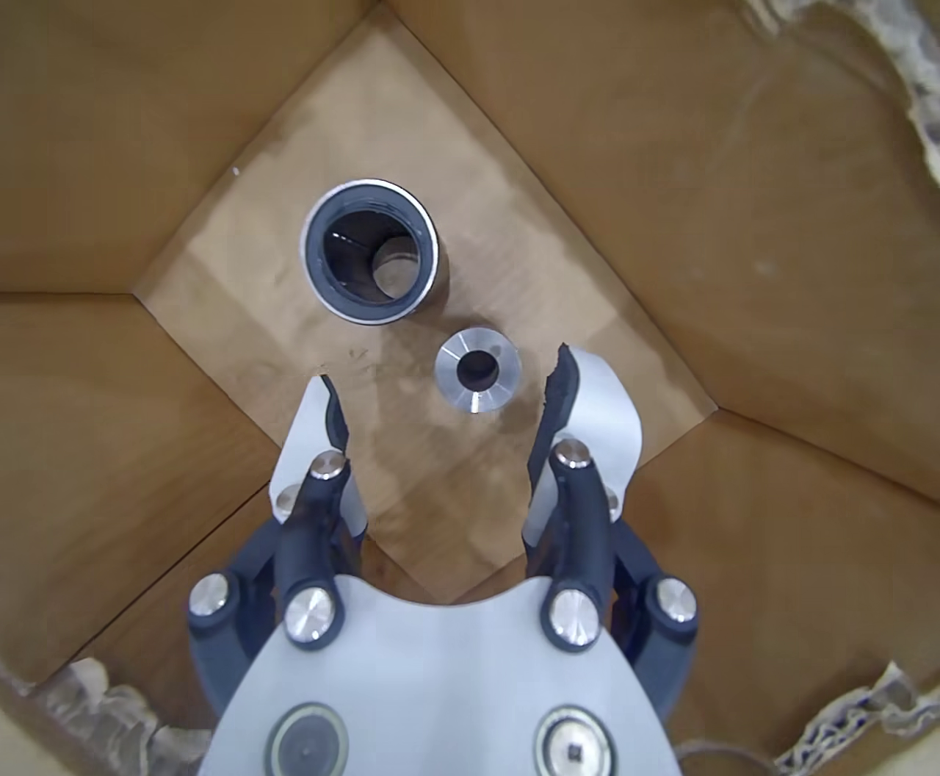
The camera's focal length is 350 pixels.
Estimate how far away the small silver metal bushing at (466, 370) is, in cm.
14.7
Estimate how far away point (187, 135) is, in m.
0.150
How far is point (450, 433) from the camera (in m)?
0.208
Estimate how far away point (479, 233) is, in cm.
18.5
